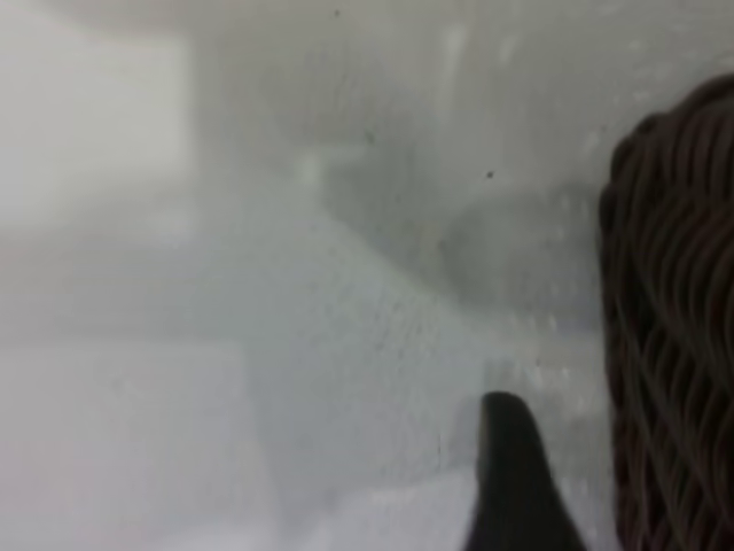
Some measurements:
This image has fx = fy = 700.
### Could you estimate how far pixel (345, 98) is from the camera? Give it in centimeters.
13.9 centimeters.

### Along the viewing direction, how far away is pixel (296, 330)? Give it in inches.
5.9 inches.

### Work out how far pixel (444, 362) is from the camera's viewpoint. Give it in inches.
6.3 inches.

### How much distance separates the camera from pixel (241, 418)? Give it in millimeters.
152 millimeters.

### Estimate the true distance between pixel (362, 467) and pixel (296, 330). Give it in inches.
1.5 inches.

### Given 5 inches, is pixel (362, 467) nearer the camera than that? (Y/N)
N.

